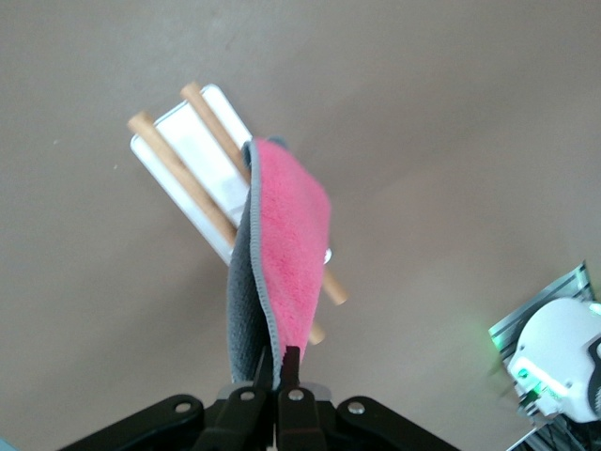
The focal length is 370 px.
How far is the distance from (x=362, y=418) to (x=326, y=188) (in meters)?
0.35

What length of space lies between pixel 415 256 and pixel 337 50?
0.905 feet

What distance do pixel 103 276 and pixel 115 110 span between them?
0.17m

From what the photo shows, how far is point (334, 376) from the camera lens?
0.51m

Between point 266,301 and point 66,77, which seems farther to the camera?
point 66,77

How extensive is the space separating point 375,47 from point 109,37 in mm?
273

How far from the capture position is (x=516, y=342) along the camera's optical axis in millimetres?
591

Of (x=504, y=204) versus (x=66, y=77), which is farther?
(x=504, y=204)

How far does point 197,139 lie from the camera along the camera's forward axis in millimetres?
379

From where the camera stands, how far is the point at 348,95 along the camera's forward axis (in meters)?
0.41

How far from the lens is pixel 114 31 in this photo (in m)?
0.34

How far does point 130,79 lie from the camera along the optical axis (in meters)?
0.35

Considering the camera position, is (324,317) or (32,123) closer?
(32,123)

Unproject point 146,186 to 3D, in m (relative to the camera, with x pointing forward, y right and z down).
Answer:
(0.380, -0.165, -0.045)

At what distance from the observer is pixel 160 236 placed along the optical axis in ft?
1.30

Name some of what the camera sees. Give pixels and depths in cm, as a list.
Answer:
- towel (290, 254): 17.0 cm

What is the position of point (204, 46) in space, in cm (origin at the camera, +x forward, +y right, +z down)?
(36.2, -9.9, -18.3)

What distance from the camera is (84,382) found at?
1.359 ft
